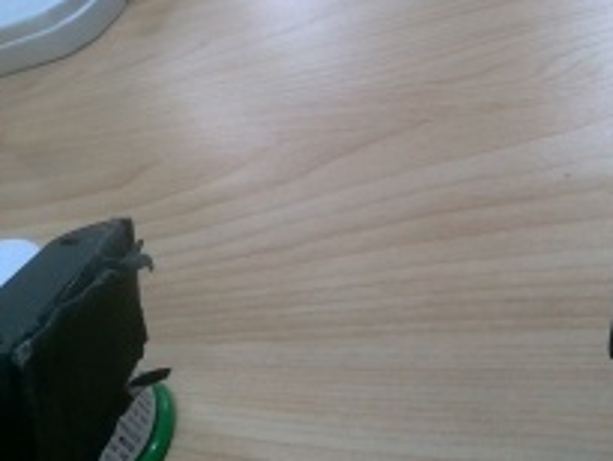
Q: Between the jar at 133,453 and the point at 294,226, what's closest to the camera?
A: the jar at 133,453
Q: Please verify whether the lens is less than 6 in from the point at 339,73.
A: no
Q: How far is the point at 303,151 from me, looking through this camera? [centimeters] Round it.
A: 22 cm
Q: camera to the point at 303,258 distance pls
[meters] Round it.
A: 0.18 m
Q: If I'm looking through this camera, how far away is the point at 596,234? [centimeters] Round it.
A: 15 cm
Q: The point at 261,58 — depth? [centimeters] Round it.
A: 29 cm
